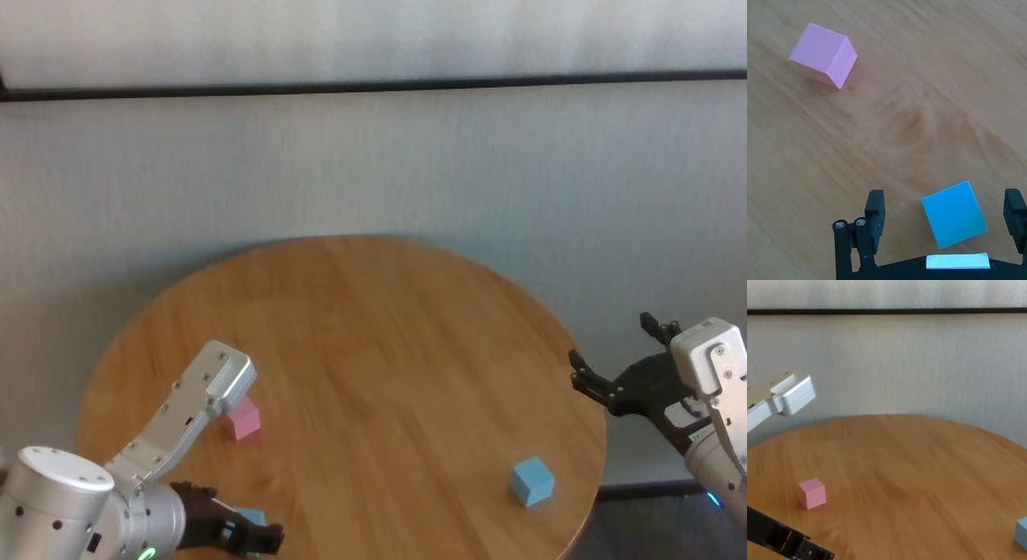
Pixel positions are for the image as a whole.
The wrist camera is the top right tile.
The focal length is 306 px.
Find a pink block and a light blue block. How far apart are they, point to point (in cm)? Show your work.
Pink block: pixel (824, 55), depth ≈ 20.4 cm
Light blue block: pixel (954, 214), depth ≈ 17.5 cm
Difference in the image plane ≈ 12.9 cm
Depth difference = 20.4 - 17.5 = 2.9 cm
Total distance = sqrt(difference in the image plane^2 + depth difference^2) = sqrt(12.9^2 + 2.9^2) = 13.2 cm
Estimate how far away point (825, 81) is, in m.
0.221
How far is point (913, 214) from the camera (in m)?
0.205
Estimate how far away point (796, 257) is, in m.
0.200
